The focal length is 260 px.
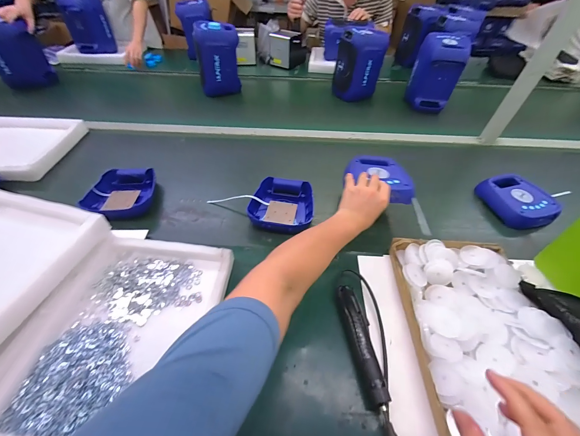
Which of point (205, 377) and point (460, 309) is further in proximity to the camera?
point (460, 309)

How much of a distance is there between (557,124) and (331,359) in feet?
5.597

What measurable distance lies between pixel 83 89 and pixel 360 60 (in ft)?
4.555

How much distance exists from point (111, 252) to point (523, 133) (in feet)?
6.502

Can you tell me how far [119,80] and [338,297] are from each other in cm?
149.8

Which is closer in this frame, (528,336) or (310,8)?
(528,336)

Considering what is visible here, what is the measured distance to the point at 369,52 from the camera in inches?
39.00

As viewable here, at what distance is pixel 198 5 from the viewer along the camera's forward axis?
1.329 metres

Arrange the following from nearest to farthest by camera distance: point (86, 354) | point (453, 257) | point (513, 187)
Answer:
point (86, 354)
point (453, 257)
point (513, 187)

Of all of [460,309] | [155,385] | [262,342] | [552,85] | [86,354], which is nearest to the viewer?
[155,385]

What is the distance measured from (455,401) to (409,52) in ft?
4.926

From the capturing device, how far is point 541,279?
56.5cm

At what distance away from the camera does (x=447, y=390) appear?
401mm

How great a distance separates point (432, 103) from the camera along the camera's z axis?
41.17 inches

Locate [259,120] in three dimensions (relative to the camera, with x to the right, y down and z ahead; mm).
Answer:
(-161, -512, 1349)

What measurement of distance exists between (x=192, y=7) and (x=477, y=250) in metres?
1.645

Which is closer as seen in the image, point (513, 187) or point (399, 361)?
point (399, 361)

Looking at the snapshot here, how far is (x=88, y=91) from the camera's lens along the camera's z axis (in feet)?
4.432

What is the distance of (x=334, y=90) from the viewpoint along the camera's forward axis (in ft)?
3.887

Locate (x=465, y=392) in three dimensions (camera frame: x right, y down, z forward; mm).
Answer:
(266, 264, 390)

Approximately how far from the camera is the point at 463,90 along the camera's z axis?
1.498m

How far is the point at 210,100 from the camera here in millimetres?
1249

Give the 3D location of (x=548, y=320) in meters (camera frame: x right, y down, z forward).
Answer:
(0.442, 0.175, 0.441)
